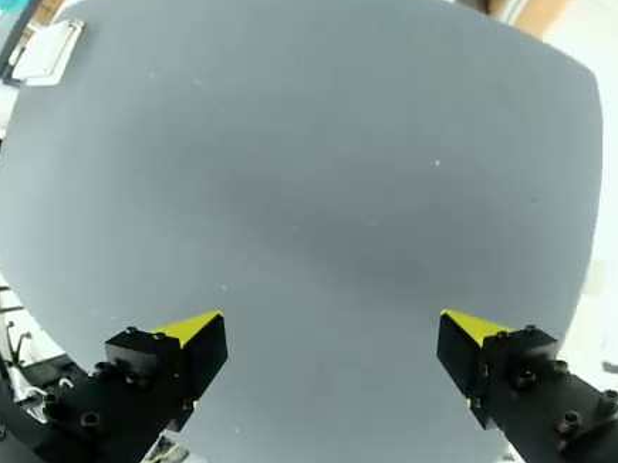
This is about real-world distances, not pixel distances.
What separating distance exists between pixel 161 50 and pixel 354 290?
0.415 m

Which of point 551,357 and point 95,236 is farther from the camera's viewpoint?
point 95,236

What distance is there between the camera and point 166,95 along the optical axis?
13.21 inches

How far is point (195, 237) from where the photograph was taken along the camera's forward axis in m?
0.323

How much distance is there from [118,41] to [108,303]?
42.2 centimetres

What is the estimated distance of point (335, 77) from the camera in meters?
0.296

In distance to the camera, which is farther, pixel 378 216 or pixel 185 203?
pixel 185 203

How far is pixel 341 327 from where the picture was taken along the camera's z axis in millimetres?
293

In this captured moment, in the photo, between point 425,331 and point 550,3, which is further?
point 550,3

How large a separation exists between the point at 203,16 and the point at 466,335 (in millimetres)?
466

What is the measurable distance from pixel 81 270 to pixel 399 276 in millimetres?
446

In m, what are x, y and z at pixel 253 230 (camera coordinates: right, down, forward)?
(-0.058, 0.000, 0.310)

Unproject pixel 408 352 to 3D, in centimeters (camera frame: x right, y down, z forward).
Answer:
(9.9, 12.7, 28.0)

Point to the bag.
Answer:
(47, 50)

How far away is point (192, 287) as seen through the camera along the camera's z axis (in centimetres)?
32.4

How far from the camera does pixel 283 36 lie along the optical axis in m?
0.308

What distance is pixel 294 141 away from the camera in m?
0.304

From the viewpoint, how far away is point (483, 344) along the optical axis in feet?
0.254
